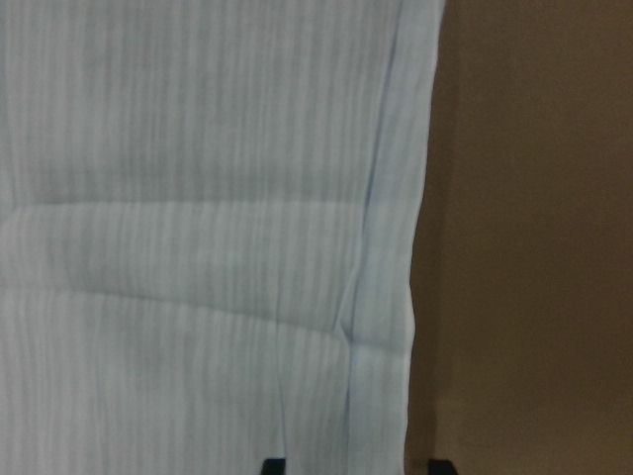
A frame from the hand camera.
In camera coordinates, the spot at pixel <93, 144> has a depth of 0.14m.
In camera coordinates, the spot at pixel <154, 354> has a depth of 0.15m.
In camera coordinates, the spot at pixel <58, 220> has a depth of 0.14m.
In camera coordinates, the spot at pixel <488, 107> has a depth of 0.14m.
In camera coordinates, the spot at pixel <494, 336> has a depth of 0.15m.
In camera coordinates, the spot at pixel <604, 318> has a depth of 0.15m.
